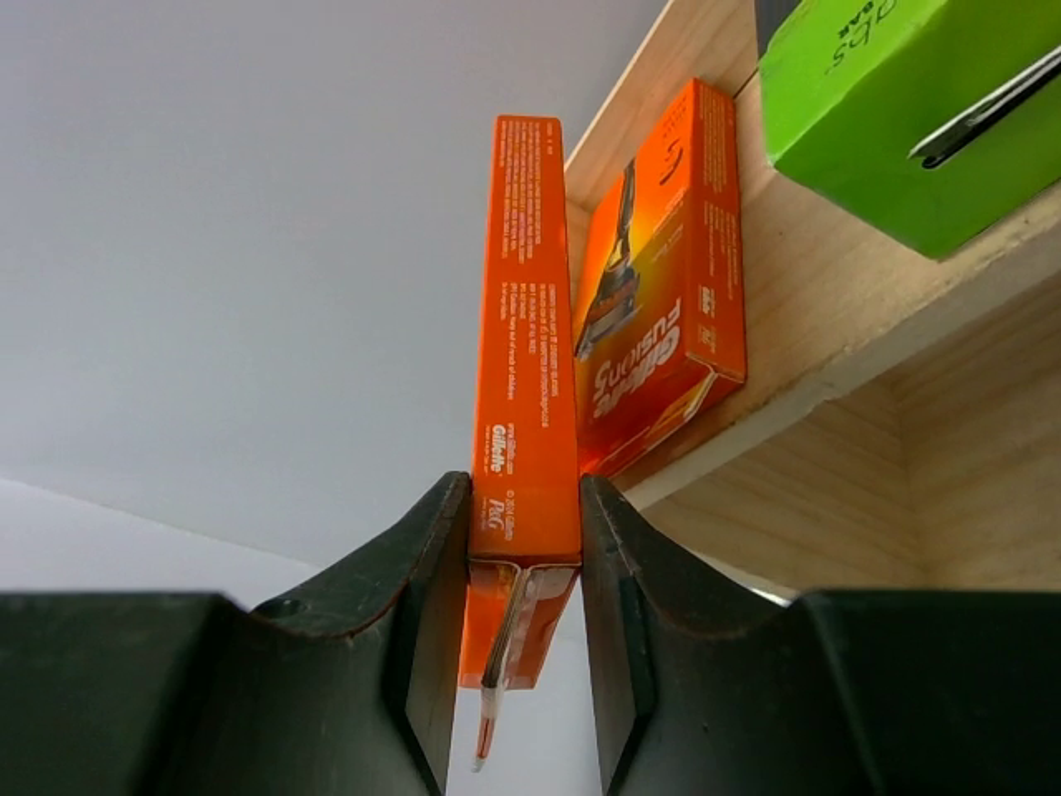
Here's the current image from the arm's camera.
A grasp on the slanted orange pack at column 524, row 543 requires a jaw opening of about 2.2 cm.
In the real world, the longest dimension of the slanted orange pack at column 524, row 543 is about 17.5 cm.
